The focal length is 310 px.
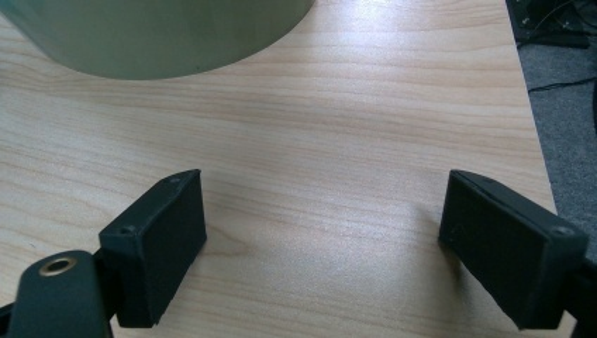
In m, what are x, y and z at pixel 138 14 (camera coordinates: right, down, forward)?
(-0.058, -0.056, 0.110)

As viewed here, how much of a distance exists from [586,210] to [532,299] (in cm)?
106.8

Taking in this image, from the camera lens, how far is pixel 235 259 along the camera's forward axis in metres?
0.100

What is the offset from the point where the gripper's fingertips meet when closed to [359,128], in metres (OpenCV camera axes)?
(0.016, -0.023, 0.012)

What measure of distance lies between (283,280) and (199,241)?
0.097 feet

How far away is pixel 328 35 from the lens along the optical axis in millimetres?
151

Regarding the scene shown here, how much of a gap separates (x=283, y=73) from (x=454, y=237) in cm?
9.6

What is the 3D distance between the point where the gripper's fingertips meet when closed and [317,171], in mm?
6

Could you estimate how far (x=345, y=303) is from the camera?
0.306 ft

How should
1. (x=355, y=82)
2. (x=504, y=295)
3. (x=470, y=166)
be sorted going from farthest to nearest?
(x=355, y=82), (x=470, y=166), (x=504, y=295)

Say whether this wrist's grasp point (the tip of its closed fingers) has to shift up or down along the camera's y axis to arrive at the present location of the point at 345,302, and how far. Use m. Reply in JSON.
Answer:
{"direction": "down", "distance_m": 0.034}

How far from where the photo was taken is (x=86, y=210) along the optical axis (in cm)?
10.8

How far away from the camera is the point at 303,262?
99 mm

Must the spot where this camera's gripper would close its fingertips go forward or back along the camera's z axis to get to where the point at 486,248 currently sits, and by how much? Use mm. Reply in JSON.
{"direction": "back", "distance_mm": 40}

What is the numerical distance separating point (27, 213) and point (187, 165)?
0.057 meters

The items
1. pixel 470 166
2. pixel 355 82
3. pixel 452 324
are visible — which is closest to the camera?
pixel 452 324

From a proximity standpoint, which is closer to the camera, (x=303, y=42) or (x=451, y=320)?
(x=451, y=320)

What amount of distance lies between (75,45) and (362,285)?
0.146 meters

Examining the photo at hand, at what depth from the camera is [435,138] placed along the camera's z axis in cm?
12.2

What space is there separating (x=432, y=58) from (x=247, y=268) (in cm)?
12.4

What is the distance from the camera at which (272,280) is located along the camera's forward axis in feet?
0.317

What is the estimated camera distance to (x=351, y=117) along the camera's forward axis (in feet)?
0.416

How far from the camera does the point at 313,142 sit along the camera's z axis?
0.397 ft

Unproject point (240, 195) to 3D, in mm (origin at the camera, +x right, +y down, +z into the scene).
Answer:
(-21, 10, 111)

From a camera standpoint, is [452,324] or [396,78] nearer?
[452,324]

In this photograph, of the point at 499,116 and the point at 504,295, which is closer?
the point at 504,295

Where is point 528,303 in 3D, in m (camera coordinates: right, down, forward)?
(0.047, 0.027, 0.061)
